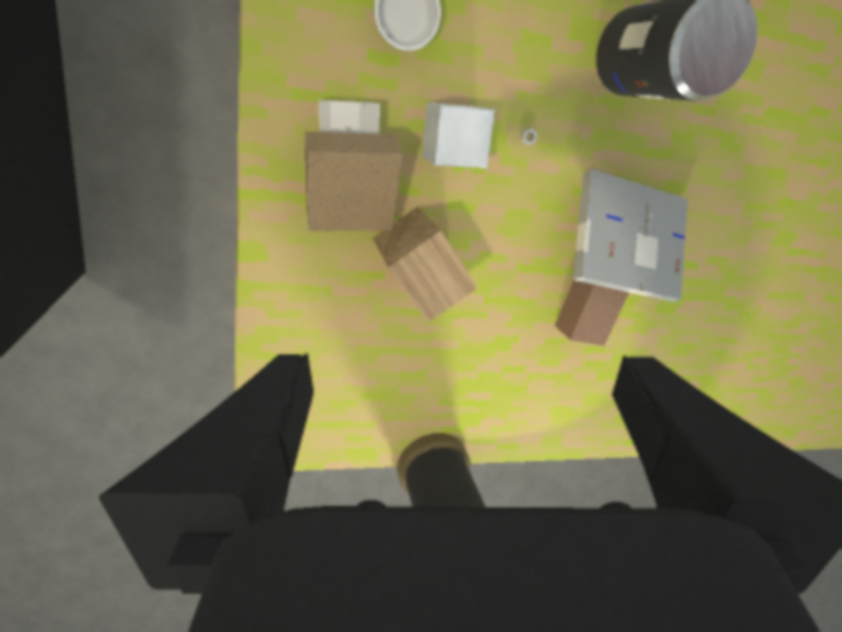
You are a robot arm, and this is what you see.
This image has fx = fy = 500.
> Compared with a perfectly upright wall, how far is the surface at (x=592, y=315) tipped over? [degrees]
89
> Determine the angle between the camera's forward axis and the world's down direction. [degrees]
29
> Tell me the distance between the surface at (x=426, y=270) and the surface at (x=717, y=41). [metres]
0.274
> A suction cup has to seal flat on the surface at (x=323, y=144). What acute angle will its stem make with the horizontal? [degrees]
24
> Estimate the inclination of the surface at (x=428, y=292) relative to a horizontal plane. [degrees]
0
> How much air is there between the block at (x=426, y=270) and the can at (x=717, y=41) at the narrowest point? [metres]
0.206
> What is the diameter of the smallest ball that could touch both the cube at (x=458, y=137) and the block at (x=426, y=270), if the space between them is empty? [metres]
0.046
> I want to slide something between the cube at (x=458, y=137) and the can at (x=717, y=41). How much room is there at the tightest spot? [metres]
0.118
